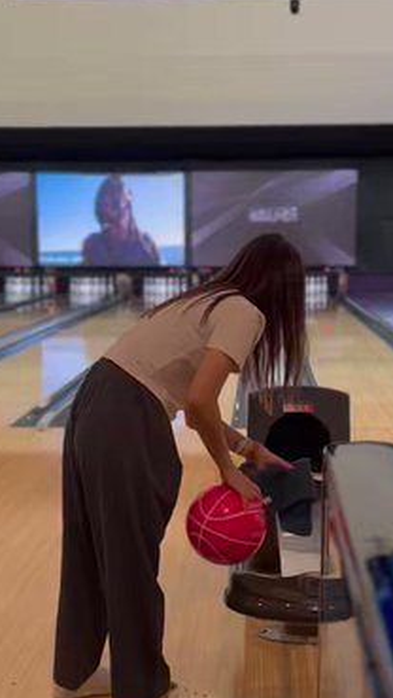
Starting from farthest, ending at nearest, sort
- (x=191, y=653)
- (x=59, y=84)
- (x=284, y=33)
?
(x=59, y=84), (x=284, y=33), (x=191, y=653)

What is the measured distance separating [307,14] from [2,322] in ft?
16.0

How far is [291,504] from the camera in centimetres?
289

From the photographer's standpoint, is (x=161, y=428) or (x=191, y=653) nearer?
(x=161, y=428)

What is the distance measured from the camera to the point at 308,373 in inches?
279

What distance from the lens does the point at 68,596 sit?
7.06 feet

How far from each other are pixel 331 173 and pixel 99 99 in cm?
429

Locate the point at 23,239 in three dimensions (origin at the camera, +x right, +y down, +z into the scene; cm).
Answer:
(-226, -143, 1390)

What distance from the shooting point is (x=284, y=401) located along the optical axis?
2.98m

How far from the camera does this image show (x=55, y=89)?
9.77 m

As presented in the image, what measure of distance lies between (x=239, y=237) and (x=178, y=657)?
1139 centimetres

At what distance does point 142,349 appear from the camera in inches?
80.8

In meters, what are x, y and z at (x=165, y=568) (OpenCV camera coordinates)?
(-0.10, 0.67, 3.22)

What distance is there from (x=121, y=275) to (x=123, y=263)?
803 mm

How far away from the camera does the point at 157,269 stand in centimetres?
1372

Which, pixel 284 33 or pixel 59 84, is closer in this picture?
pixel 284 33

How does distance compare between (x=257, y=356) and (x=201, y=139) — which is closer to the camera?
(x=257, y=356)

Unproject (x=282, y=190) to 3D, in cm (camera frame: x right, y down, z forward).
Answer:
(109, -201, 1351)

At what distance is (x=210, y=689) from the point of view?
92.5 inches

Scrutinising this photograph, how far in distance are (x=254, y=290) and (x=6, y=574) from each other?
1.52 meters

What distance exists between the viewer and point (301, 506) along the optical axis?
2956 mm

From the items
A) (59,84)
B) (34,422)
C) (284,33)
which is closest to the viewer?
(34,422)

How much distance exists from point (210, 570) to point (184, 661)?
69cm
